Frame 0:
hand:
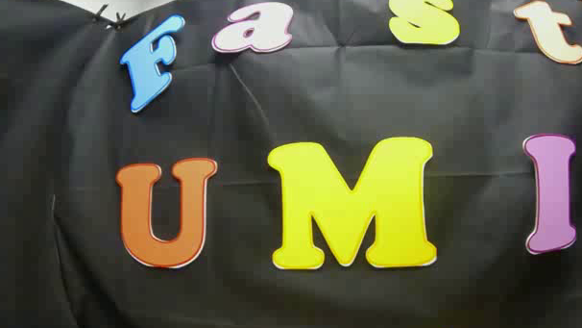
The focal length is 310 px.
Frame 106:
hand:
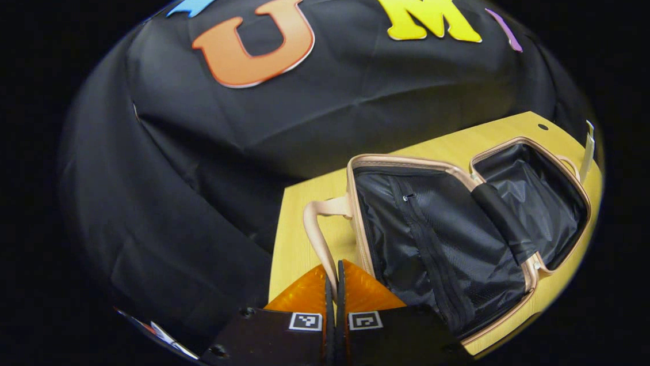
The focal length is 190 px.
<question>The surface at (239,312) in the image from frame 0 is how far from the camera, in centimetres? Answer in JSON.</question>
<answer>{"result_cm": 58.1}</answer>
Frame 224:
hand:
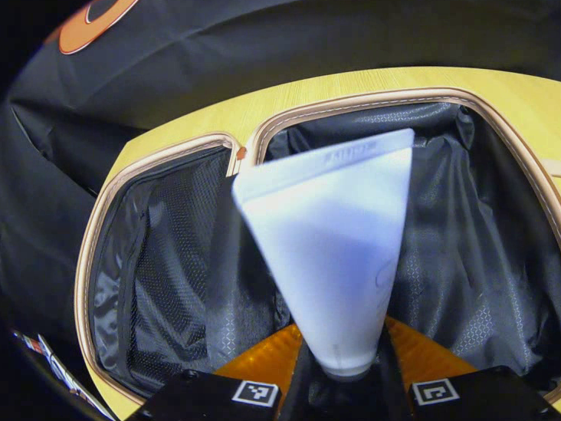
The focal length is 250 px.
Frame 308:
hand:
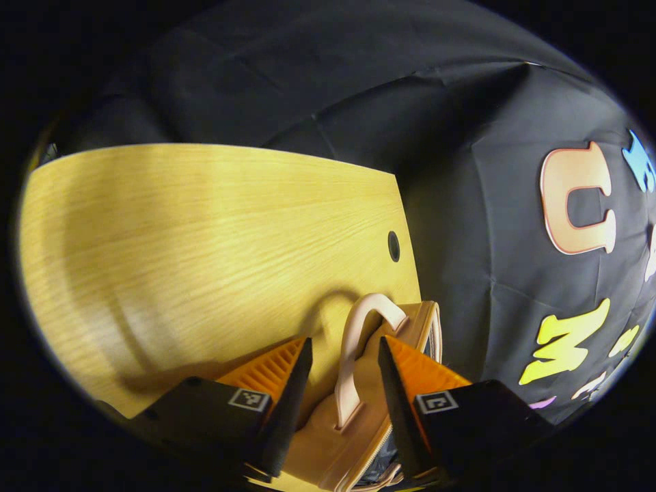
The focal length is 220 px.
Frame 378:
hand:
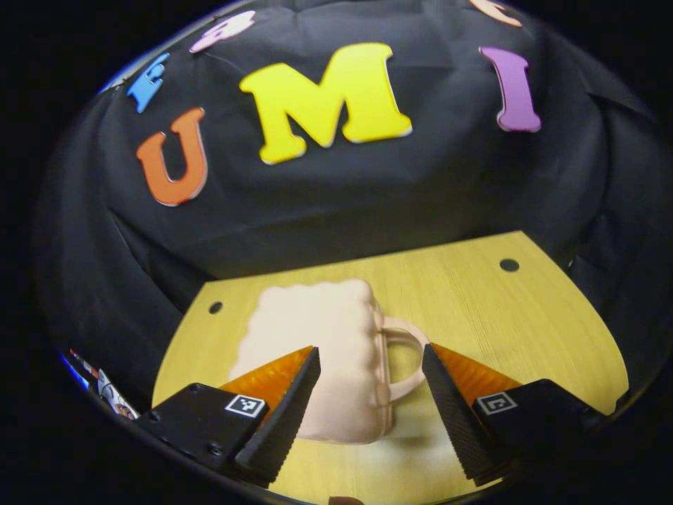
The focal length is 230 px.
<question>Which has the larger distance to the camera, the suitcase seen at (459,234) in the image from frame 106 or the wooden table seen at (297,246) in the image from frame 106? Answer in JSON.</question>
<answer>{"result": "wooden table"}</answer>
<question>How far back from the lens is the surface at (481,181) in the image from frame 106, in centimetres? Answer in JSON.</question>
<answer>{"result_cm": 23.2}</answer>
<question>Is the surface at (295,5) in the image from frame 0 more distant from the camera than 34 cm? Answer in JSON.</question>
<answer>{"result": true}</answer>
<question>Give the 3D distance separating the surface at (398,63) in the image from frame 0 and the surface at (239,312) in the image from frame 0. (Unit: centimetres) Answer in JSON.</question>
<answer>{"result_cm": 71.2}</answer>
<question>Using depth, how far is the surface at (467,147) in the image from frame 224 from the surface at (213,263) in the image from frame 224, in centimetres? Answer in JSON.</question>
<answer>{"result_cm": 24.2}</answer>
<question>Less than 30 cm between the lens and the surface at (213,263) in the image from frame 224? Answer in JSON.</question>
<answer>{"result": true}</answer>
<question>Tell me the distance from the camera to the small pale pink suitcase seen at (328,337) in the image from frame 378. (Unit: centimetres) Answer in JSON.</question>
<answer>{"result_cm": 23.8}</answer>
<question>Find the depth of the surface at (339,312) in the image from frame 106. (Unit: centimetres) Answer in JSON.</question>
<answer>{"result_cm": 6.8}</answer>
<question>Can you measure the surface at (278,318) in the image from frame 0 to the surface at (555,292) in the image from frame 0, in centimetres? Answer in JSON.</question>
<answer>{"result_cm": 63.3}</answer>
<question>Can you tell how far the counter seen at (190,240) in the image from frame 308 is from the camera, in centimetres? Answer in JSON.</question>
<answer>{"result_cm": 9.5}</answer>
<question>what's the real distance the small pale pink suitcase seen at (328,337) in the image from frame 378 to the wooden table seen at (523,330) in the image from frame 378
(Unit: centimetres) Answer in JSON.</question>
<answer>{"result_cm": 34.3}</answer>
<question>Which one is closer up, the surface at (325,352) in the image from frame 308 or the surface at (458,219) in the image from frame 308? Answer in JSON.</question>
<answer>{"result": "surface at (325,352) in the image from frame 308"}</answer>
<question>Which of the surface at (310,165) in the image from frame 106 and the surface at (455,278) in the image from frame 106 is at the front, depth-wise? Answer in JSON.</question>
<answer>{"result": "surface at (455,278) in the image from frame 106"}</answer>
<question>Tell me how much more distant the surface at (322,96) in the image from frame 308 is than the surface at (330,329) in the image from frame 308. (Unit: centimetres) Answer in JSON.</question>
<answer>{"result_cm": 17.8}</answer>
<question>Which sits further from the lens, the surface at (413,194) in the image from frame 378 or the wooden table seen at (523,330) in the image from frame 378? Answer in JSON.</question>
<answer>{"result": "surface at (413,194) in the image from frame 378"}</answer>
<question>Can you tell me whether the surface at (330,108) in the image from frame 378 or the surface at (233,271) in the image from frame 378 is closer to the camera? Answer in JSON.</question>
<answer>{"result": "surface at (330,108) in the image from frame 378"}</answer>
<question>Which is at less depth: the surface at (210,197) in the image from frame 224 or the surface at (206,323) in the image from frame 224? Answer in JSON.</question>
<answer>{"result": "surface at (206,323) in the image from frame 224"}</answer>
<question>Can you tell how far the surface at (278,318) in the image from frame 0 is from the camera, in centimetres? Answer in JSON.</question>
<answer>{"result_cm": 55.8}</answer>
